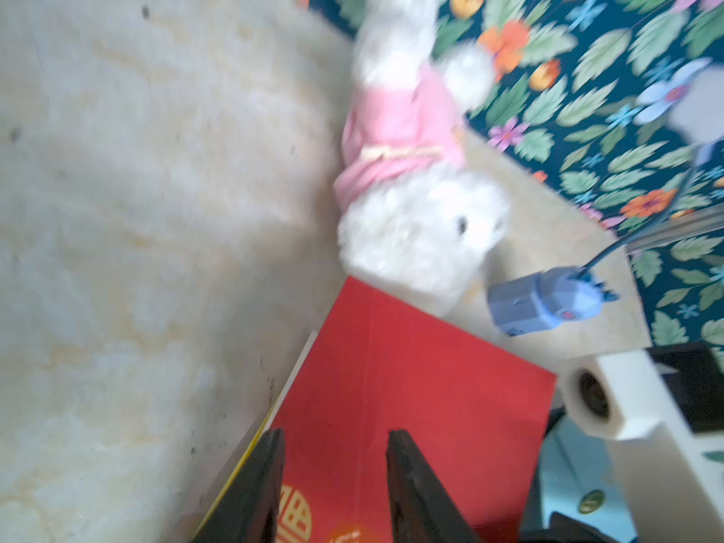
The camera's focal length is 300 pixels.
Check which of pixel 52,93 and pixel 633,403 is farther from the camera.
pixel 52,93
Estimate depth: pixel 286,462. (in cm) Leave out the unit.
12.2
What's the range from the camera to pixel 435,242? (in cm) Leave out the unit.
19.8
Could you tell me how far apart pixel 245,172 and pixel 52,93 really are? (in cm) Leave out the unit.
12.2
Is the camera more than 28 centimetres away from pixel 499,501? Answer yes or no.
No.
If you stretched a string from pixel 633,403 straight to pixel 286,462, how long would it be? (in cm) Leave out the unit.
12.6
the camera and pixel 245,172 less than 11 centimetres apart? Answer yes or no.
No.
